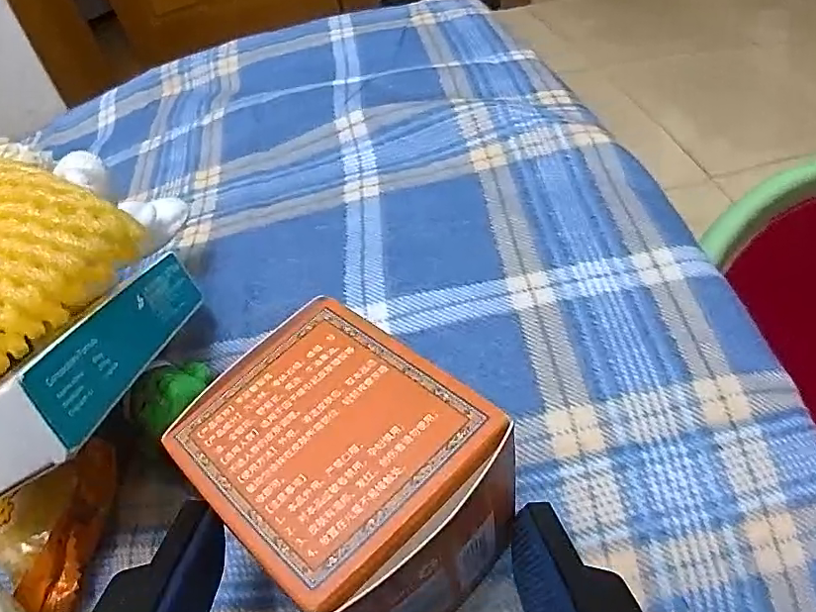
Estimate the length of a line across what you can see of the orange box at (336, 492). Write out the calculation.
Actual span ≈ 4.3 cm
Edges: (262, 566), (453, 379)
Apparent span = √((453 − 262)² + (566 − 379)²) = 267 px
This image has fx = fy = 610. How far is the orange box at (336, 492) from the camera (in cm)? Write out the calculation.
Distance from the camera = focal length × actual span ÷ apparent span = 610 × 4.3 ÷ 267 = 9.8 cm
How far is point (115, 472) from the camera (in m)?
0.154
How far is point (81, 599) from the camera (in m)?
0.138
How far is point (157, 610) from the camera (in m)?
0.080
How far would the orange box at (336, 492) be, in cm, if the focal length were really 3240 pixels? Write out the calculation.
Distance from the camera = focal length × actual span ÷ apparent span = 3240 × 4.3 ÷ 267 = 52.2 cm
